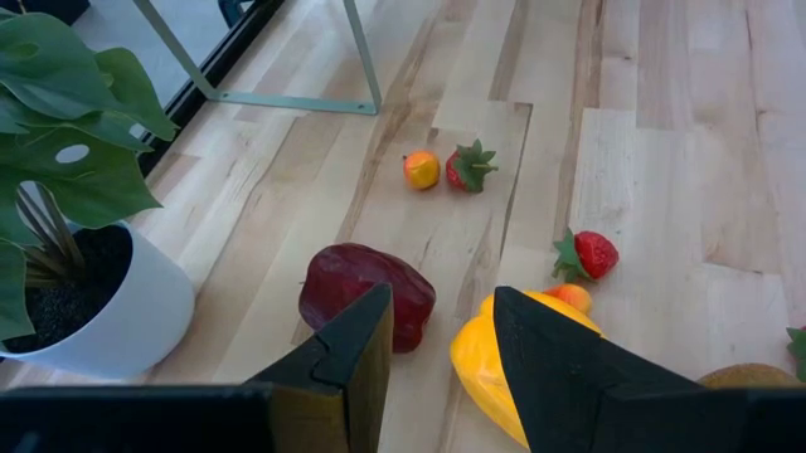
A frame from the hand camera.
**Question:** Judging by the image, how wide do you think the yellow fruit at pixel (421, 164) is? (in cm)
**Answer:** 2.8

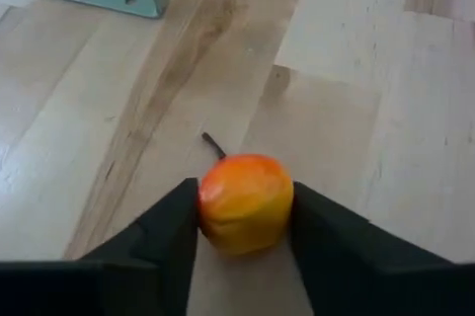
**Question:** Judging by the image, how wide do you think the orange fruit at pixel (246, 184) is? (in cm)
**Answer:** 2.6

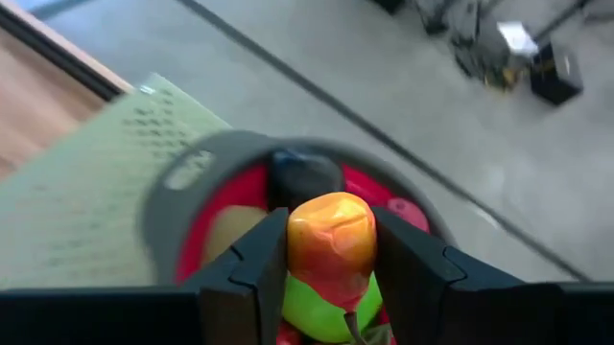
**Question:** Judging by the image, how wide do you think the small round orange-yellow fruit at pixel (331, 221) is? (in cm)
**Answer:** 2.5

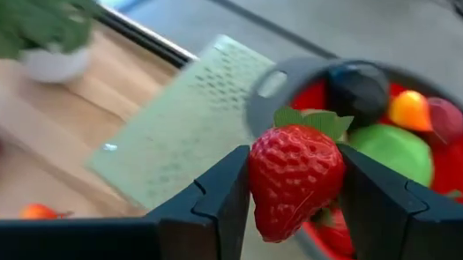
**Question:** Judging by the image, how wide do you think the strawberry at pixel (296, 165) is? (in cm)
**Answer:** 3.1

